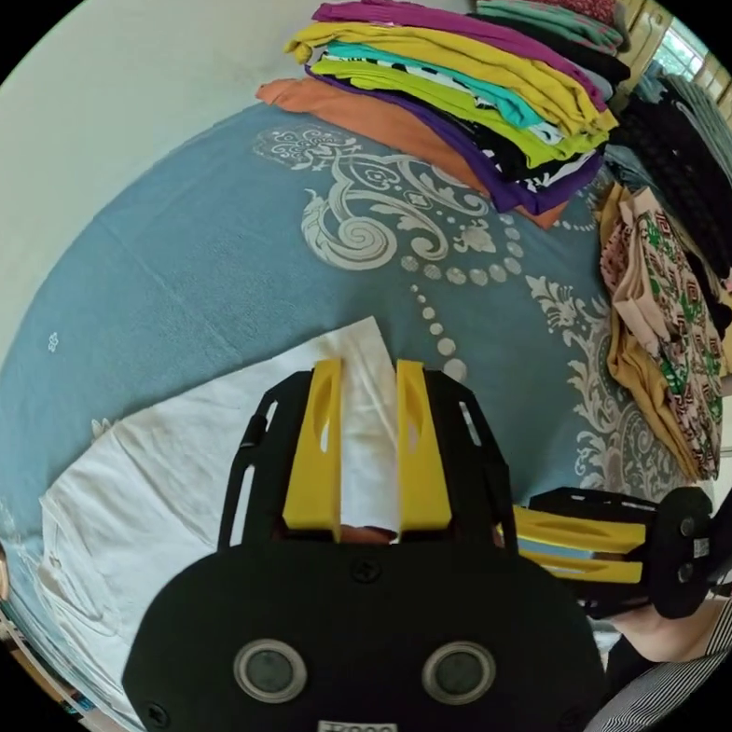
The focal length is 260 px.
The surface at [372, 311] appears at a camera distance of 9 inches.
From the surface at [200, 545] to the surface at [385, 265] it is 12 inches.
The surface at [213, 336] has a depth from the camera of 8 inches.
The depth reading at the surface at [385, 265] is 10 inches.
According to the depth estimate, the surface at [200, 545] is 7 inches from the camera.
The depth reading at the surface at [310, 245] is 9 inches.
